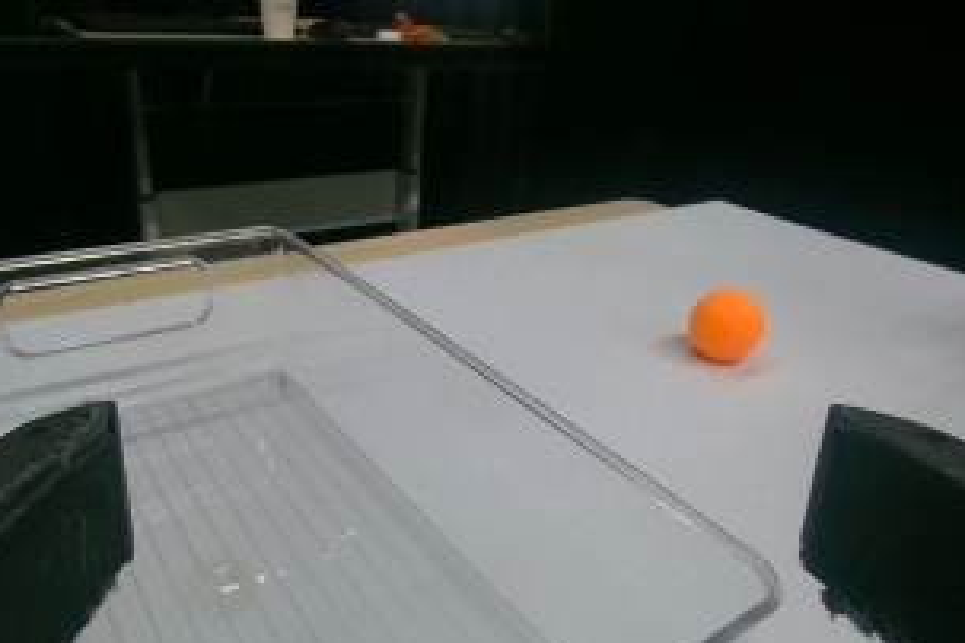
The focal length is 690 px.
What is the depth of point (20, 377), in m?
0.306
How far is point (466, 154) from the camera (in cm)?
216.6
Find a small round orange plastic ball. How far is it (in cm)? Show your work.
Position in the image: (730, 313)
Endpoints: (699, 351), (753, 297)
Span in pixels = sqrt((753 - 699)**2 + (351 - 297)**2) = 76 px
True span ~ 4.3 cm
Depth = focal length * true span / span in pixels = 690 * 4.3 / 76 = 39.0 cm
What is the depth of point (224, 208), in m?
1.912
